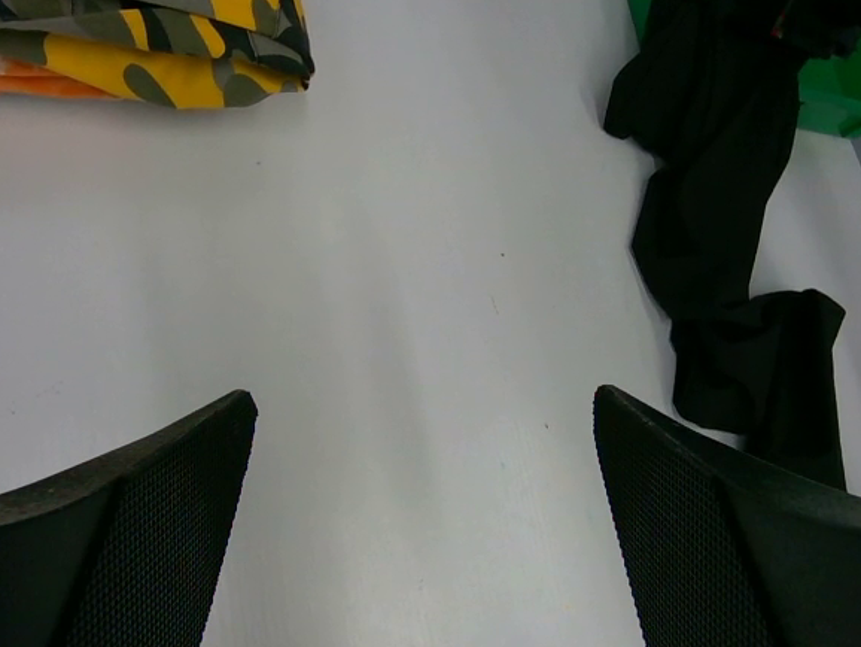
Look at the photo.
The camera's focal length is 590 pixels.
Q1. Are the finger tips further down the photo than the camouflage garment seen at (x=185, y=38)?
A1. Yep.

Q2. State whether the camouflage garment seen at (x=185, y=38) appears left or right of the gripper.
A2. left

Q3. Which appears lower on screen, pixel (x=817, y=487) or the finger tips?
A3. Pixel (x=817, y=487).

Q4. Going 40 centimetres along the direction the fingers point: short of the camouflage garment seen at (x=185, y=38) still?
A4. Nope.

